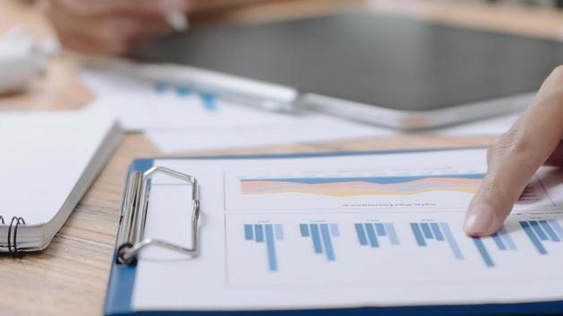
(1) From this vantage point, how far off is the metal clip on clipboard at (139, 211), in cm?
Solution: Close to 60.4 cm.
